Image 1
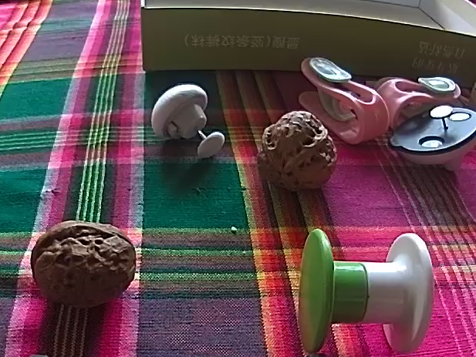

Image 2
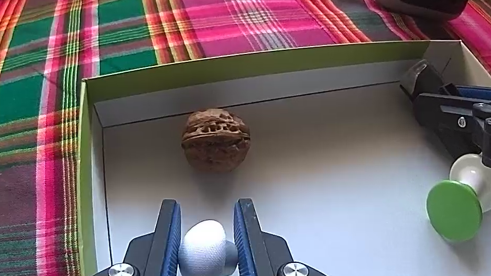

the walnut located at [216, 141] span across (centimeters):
2.9
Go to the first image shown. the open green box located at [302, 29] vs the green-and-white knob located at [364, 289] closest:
green-and-white knob
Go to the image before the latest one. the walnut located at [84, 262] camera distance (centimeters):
12.3
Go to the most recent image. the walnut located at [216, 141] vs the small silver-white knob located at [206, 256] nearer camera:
small silver-white knob
